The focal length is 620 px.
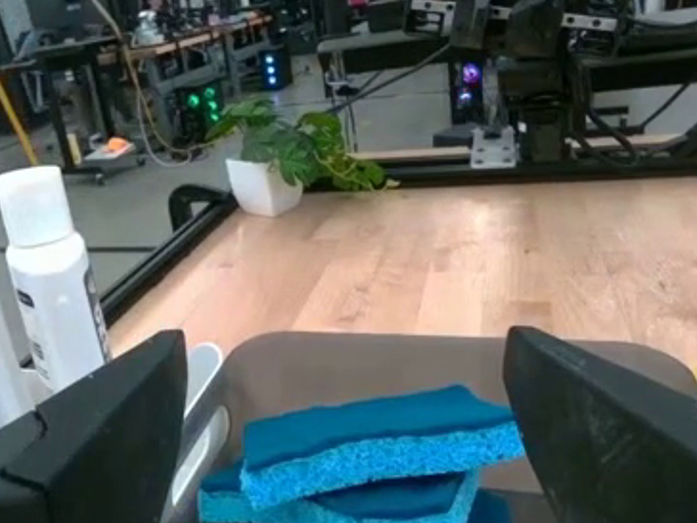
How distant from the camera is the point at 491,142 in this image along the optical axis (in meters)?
0.80

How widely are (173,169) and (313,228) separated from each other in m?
4.06

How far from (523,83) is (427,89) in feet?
12.91

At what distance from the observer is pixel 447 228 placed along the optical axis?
633mm

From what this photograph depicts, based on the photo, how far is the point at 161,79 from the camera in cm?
503.6

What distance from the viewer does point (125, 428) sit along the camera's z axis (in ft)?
0.25

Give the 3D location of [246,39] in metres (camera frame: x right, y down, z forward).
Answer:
(-0.958, -2.064, 5.631)

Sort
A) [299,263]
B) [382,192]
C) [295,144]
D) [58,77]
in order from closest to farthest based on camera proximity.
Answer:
[299,263]
[295,144]
[382,192]
[58,77]

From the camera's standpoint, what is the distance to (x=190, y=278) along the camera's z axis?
587mm

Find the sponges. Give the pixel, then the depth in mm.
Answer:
(366,462), 231 mm

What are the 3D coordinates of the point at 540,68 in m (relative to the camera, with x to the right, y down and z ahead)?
(0.203, -0.206, 0.677)

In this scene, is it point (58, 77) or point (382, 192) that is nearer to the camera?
point (382, 192)

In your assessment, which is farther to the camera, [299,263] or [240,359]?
[299,263]

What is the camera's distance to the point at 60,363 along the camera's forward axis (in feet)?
0.85

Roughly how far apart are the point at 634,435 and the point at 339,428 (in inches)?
7.13

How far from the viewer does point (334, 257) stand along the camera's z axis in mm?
598

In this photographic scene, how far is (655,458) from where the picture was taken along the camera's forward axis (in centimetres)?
7.4

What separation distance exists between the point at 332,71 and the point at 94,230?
8.809 feet
